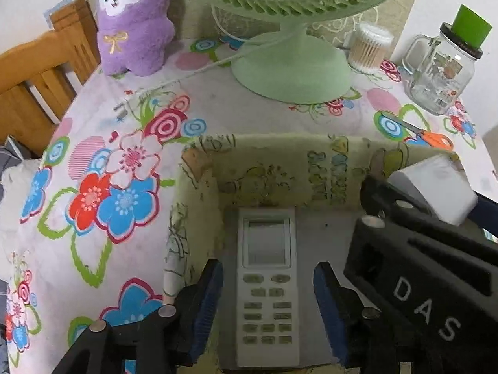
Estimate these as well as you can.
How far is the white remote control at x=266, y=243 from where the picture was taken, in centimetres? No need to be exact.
18
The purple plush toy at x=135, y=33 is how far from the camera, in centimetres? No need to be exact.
23
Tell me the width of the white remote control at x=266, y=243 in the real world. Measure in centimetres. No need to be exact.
4
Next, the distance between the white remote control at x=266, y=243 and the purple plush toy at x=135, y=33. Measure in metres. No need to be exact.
0.32
